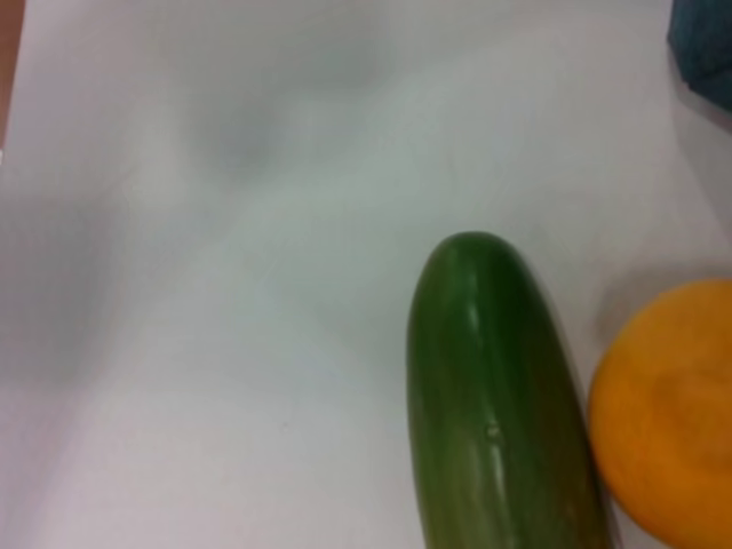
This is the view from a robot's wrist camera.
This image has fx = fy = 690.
Prompt: Could you estimate how far the point at <61, 514> is from the camera?
Response: Approx. 22.4 centimeters

Prompt: how far away is the point at <181, 225> from the camera in this shot
Response: Approx. 23.3 centimeters

Prompt: Where along the depth axis is the point at <133, 25>, counting from the camera?
Response: Approx. 24.5 centimeters

Prompt: depth from camera for the point at <371, 253>
Response: Approx. 22.3 centimeters

